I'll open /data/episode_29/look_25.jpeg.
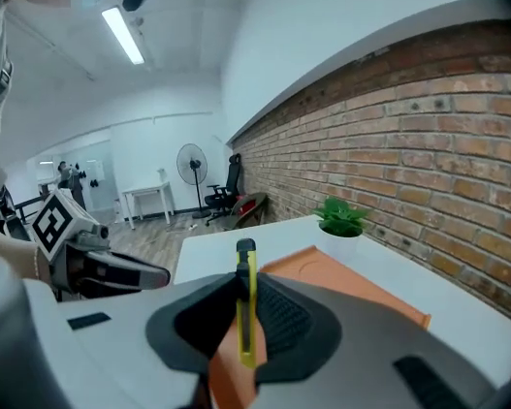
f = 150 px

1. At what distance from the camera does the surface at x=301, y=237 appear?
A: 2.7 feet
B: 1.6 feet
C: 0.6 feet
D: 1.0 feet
B
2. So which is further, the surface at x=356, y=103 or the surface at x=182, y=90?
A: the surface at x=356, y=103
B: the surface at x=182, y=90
B
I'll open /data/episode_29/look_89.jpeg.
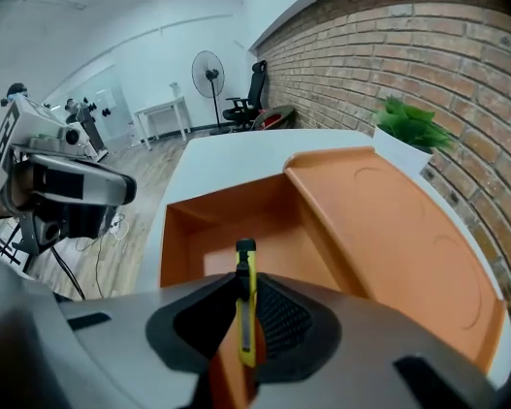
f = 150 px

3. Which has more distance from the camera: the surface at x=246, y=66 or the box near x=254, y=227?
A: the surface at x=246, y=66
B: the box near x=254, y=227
A
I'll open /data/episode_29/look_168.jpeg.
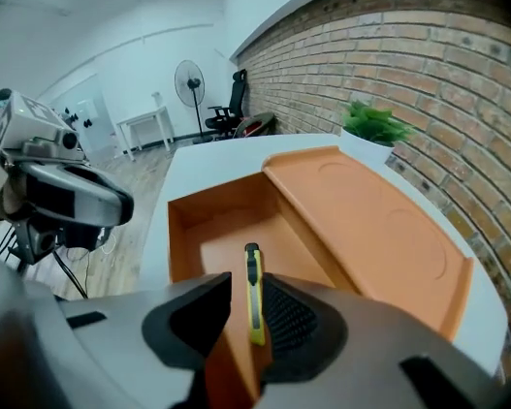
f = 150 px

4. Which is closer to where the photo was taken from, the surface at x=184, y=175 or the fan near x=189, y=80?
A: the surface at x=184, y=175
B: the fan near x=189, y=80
A
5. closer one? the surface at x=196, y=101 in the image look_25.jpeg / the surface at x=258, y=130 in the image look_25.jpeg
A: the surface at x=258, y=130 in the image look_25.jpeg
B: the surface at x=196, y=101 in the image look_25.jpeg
A
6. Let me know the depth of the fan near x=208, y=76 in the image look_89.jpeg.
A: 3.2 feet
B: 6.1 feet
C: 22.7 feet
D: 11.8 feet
B
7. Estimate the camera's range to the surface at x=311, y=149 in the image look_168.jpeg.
0.6 feet.
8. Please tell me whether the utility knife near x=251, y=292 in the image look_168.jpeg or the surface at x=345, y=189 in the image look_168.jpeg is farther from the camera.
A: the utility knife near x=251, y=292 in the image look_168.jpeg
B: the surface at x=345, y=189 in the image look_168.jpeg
B
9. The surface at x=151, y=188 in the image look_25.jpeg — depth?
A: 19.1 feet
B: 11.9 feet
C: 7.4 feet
C
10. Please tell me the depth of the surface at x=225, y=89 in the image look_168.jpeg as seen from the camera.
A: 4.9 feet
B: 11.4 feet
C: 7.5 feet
C
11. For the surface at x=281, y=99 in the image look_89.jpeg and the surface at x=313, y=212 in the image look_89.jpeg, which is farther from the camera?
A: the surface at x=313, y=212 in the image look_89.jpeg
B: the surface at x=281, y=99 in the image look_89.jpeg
B
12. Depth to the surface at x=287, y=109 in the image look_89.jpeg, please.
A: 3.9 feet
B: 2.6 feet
A
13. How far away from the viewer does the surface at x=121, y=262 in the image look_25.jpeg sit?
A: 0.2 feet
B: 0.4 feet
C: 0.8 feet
B
